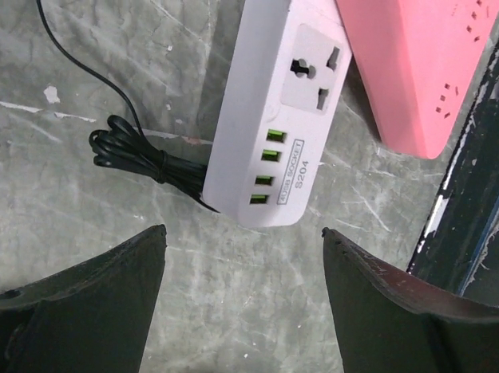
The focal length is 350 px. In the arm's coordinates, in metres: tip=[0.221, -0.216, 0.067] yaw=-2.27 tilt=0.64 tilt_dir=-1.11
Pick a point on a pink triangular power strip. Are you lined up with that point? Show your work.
Pink triangular power strip: at (417, 39)
Spot straight below the gripper: (235, 220)
Error right in the image: about 0.079 m
Error up in the image: about 0.082 m
Image right, in the arm's axes = (cos(yaw), sin(yaw)) = (cos(-2.27), sin(-2.27)) = (-0.644, -0.765)
Image up, in the arm's axes = (-sin(yaw), cos(yaw)) = (0.765, -0.644)
Move = error right * image right + error up * image up = 0.079 * (-0.644, -0.765) + 0.082 * (0.765, -0.644) = (0.012, -0.113) m
Goal = tip + move = (0.221, -0.216) + (0.012, -0.113) = (0.233, -0.329) m
Length of the move = sqrt(0.012^2 + (-0.113)^2) = 0.114 m
Lined up (within 0.02 m)? 0.114 >= 0.02, so no
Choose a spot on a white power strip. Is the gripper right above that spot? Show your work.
White power strip: at (292, 53)
Spot straight below the gripper: (235, 220)
Error right in the image: about 0.025 m
Error up in the image: about 0.075 m
Image right, in the arm's axes = (cos(yaw), sin(yaw)) = (cos(-2.27), sin(-2.27)) = (-0.644, -0.765)
Image up, in the arm's axes = (-sin(yaw), cos(yaw)) = (0.765, -0.644)
Move = error right * image right + error up * image up = 0.025 * (-0.644, -0.765) + 0.075 * (0.765, -0.644) = (0.041, -0.067) m
Goal = tip + move = (0.221, -0.216) + (0.041, -0.067) = (0.262, -0.283) m
Length of the move = sqrt(0.041^2 + (-0.067)^2) = 0.079 m
Lined up (within 0.02 m)? 0.079 >= 0.02, so no
